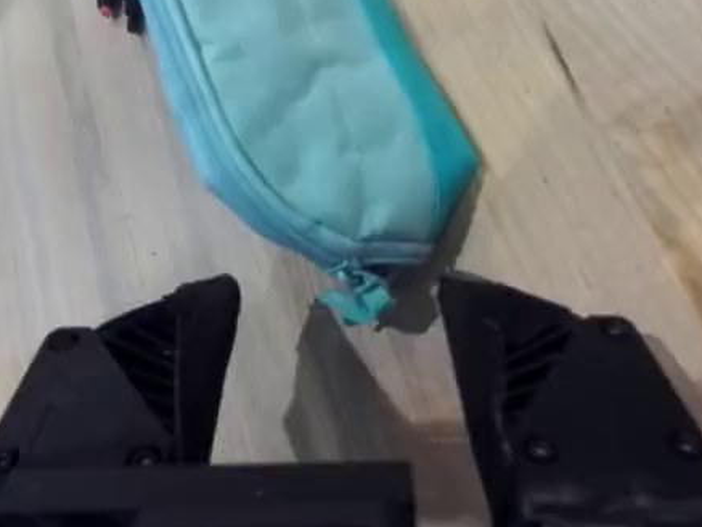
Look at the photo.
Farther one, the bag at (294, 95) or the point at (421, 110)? the point at (421, 110)
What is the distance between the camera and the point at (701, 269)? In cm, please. 18.6 cm
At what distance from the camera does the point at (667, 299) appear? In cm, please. 19.0 cm
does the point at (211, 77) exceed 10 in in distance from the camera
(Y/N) N
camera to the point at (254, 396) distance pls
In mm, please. 259 mm
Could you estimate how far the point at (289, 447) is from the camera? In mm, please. 248 mm
